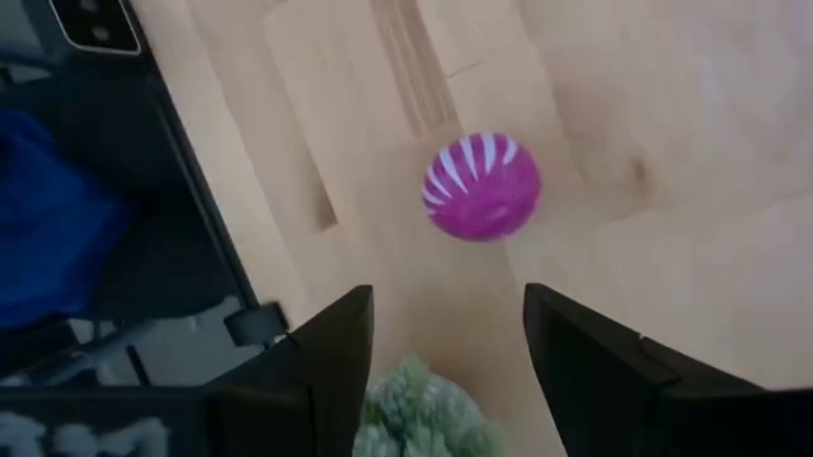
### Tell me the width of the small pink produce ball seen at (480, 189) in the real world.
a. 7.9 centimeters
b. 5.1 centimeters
b.

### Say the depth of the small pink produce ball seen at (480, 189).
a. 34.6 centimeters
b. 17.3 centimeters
b.

